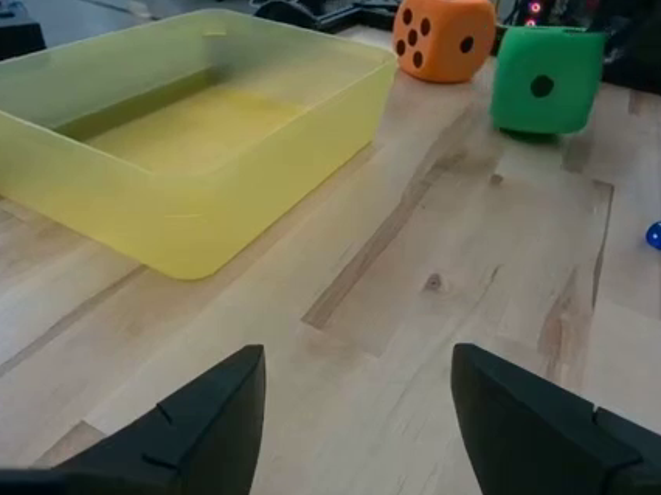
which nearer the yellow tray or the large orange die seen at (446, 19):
The yellow tray.
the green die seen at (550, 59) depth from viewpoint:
396 mm.
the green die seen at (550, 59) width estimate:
79 mm.
